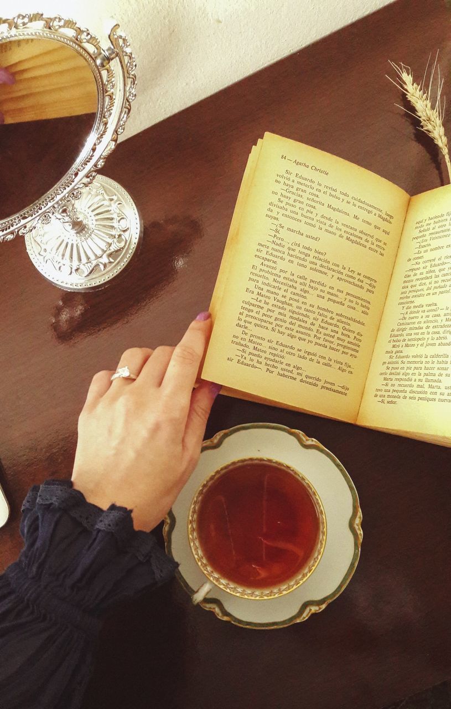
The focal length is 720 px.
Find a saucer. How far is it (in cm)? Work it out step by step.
Location: (333, 509)
Edges: (273, 423), (276, 626)
Span in the image = √((276 − 273)² + (626 − 423)²) = 203 px
True span ≈ 13.9 cm
Distance = focal length × true span / span in the image = 720 × 13.9 / 203 = 49.3 cm
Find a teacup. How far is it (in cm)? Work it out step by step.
Location: (255, 529)
Edges: (228, 591), (285, 463)
Span in the image = √((285 − 228)² + (591 − 463)²) = 140 px
True span ≈ 9.5 cm
Distance = focal length × true span / span in the image = 720 × 9.5 / 140 = 48.9 cm
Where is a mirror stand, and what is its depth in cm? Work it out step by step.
Location: (86, 237)
Edges: (42, 273), (129, 197)
Span in the image = √((129 − 42)² + (273 − 197)²) = 116 px
True span ≈ 8.7 cm
Distance = focal length × true span / span in the image = 720 × 8.7 / 116 = 54.0 cm
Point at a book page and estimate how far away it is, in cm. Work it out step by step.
Location: (304, 280)
Edges: (284, 403), (325, 152)
Span in the image = √((325 − 284)² + (403 − 152)²) = 254 px
True span ≈ 17.5 cm
Distance = focal length × true span / span in the image = 720 × 17.5 / 254 = 49.6 cm
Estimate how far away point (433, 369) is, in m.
0.477
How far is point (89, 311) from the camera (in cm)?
53.7
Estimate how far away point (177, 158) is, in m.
0.554
